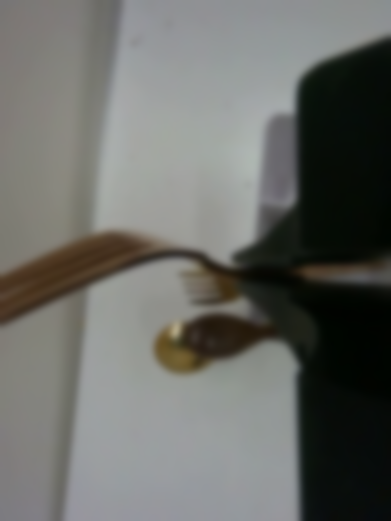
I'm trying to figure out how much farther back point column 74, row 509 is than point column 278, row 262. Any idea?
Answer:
286 millimetres
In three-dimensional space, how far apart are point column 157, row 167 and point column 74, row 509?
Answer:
411 millimetres
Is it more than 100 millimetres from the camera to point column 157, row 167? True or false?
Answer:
True
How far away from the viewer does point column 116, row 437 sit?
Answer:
362 millimetres
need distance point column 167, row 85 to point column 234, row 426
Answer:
365 millimetres
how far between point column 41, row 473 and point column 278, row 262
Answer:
400 millimetres
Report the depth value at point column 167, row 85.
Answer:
348 millimetres
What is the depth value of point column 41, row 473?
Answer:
349 millimetres
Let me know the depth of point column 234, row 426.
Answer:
321 millimetres
